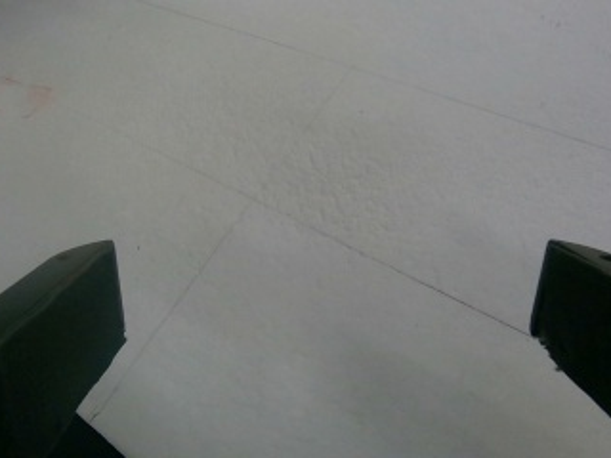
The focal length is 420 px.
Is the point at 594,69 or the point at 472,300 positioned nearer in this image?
the point at 472,300

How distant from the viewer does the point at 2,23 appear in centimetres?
27.3

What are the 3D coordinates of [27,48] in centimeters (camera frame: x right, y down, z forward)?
(-17.9, -11.6, 25.8)

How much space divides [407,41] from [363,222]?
114mm

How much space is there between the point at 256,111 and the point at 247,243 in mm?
75

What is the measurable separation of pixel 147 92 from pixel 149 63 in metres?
0.02

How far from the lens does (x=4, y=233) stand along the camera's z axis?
19.4 centimetres

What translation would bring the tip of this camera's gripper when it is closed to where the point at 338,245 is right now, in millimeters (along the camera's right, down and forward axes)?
(10, 0, 64)

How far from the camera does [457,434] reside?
0.14 meters

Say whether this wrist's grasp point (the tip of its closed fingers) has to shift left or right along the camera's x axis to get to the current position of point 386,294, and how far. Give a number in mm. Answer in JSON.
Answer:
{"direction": "right", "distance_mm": 28}

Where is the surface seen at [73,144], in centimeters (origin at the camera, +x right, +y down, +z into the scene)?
(-12.4, -4.6, 21.6)

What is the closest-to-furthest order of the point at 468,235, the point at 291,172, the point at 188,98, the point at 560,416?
the point at 560,416
the point at 468,235
the point at 291,172
the point at 188,98

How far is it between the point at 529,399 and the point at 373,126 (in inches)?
5.13

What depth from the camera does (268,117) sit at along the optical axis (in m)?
0.21

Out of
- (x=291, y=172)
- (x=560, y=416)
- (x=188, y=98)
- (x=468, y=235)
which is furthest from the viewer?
(x=188, y=98)

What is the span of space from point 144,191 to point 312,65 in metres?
0.11

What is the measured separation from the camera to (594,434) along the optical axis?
0.14 m

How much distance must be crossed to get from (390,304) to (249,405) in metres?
0.07

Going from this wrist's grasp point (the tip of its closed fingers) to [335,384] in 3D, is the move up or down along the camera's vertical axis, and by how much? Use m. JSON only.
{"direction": "down", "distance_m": 0.050}

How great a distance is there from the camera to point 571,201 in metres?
0.18

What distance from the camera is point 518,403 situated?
5.68 inches

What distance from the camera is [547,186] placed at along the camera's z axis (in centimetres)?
18.0

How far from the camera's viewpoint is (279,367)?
15.6cm

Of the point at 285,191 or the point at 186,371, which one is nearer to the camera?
the point at 186,371

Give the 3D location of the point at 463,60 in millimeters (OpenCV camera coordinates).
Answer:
(81, -87, 217)

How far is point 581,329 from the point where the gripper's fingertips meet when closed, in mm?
60
